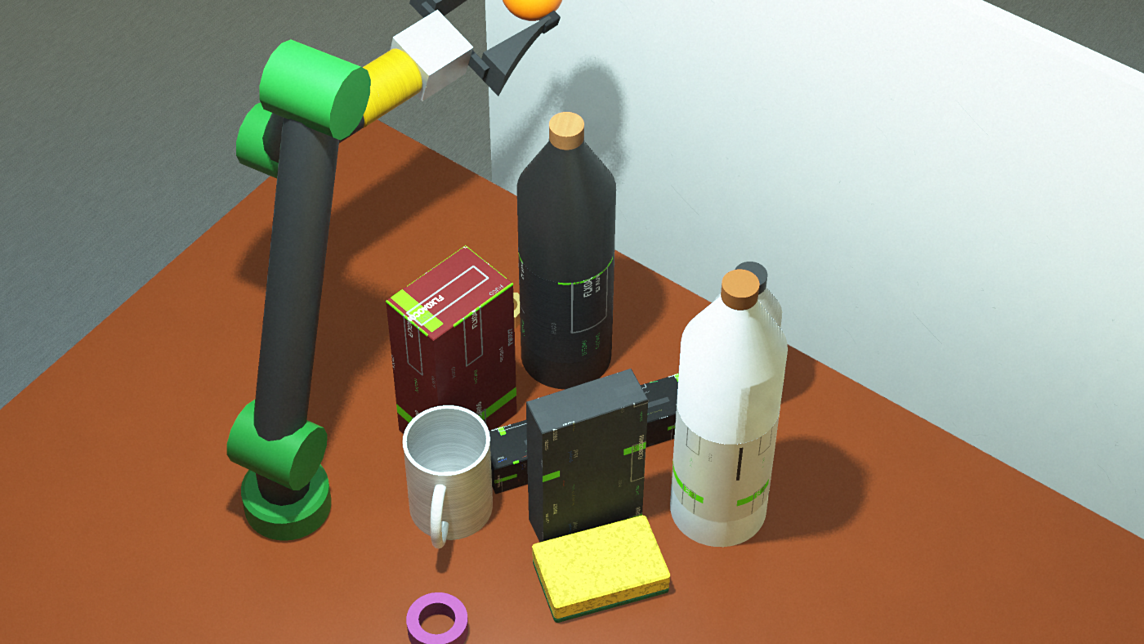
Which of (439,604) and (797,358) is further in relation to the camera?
(797,358)

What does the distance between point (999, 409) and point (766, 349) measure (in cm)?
67.9

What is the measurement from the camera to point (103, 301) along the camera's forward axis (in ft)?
9.504

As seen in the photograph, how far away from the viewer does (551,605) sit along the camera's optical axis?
71.05 inches

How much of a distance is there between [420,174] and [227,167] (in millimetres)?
973

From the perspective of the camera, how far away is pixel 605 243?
1.844 m

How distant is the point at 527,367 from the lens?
78.19 inches

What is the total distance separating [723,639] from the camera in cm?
180.3

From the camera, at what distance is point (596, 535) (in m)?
1.839

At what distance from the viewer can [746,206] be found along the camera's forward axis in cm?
232.8

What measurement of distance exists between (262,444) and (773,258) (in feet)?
2.546

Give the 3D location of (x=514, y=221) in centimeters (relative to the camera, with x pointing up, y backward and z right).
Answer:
(10.2, -211.8, -5.9)

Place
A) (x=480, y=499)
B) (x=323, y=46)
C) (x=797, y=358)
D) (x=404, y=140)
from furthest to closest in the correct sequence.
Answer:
(x=323, y=46) → (x=404, y=140) → (x=797, y=358) → (x=480, y=499)

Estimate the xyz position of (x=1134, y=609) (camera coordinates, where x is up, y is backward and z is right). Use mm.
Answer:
(-253, -1824, 495)

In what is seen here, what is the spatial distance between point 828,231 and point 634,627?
627 millimetres

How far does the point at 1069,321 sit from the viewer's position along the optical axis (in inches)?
83.55

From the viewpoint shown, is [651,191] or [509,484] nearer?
[509,484]

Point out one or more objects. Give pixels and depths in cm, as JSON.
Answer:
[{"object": "box", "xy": [587, 455], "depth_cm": 177.6}]
